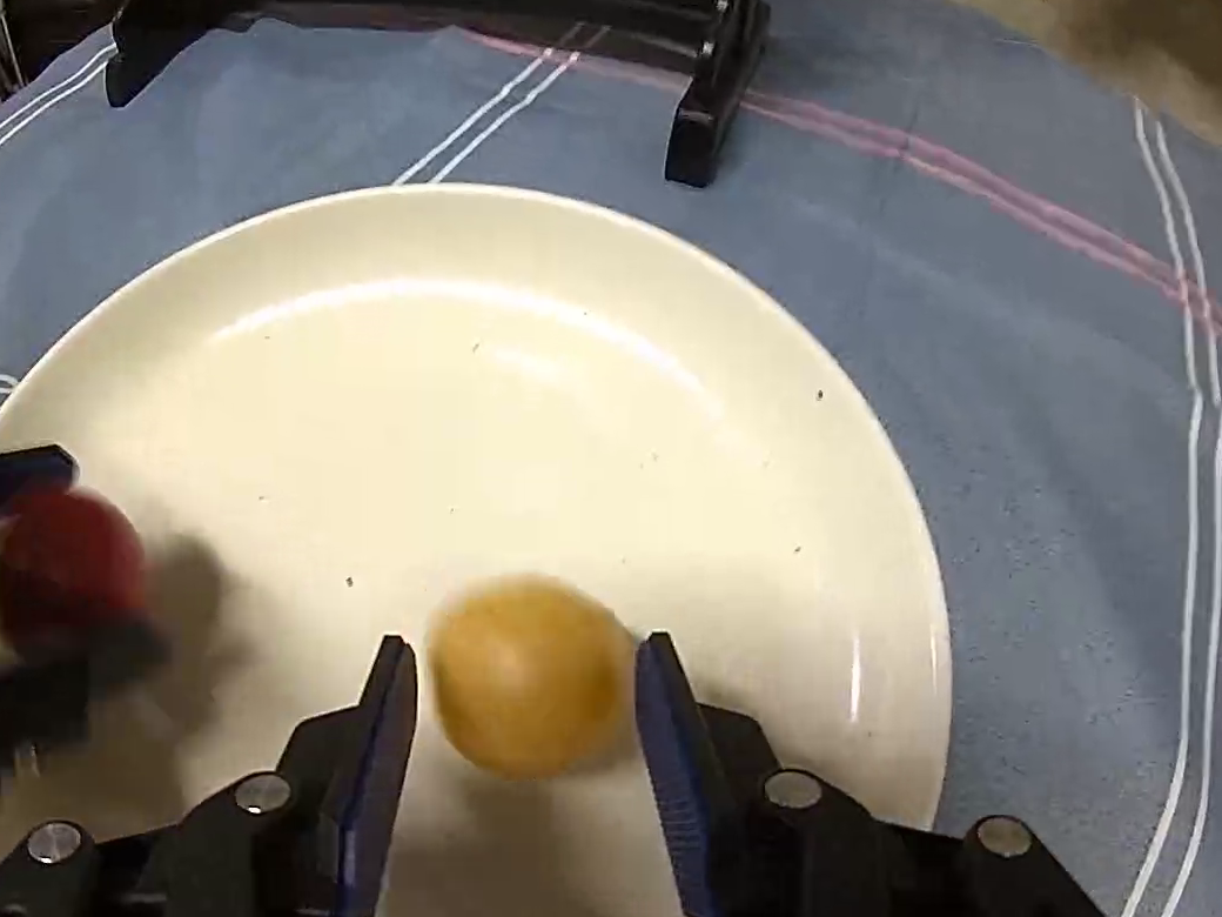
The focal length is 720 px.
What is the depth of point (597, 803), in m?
0.14
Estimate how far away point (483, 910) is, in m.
0.13
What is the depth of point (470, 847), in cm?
13.9
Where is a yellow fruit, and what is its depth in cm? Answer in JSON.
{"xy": [529, 676], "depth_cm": 12.4}
